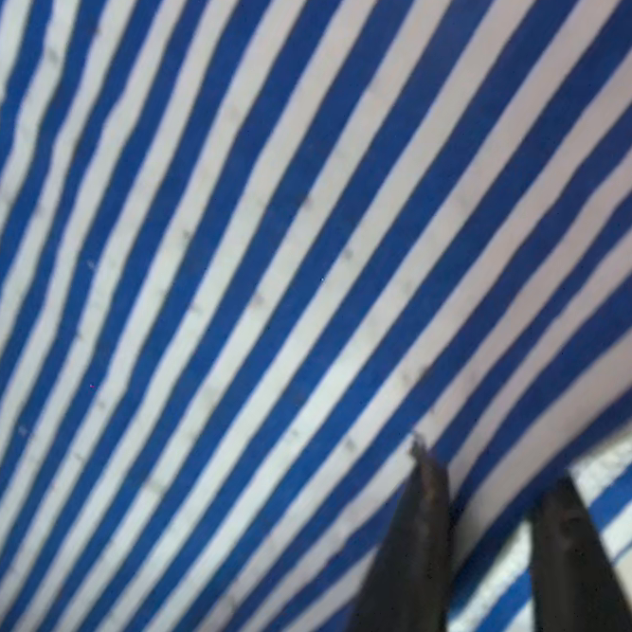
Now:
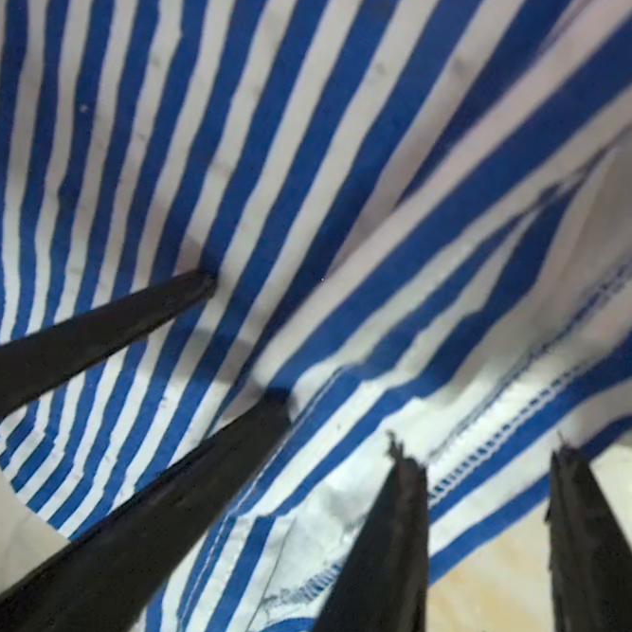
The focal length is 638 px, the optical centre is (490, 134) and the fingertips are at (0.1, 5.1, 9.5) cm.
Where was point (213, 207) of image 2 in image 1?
[146, 513]
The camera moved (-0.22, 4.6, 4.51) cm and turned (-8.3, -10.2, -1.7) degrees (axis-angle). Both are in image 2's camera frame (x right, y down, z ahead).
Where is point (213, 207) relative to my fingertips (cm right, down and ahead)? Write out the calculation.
In image 1: (146, 513)
Lens distortion: small, but non-square pixels can throw off triangulation
Estimated depth: about 12.5 cm
Right of the camera = (x - centre x) * depth / focal length = (213 - 490) * 12.5 / 638 = -5.4 cm
Down from the camera = (y - centre y) * depth / focal length = (207 - 134) * 12.5 / 638 = 1.4 cm
Offset = (right, down, depth) - fingertips = (-5.4, 1.4, 12.5) - (0.1, 5.1, 9.5) = (-5.5, -3.7, 3.0) cm
Between the fingers? no
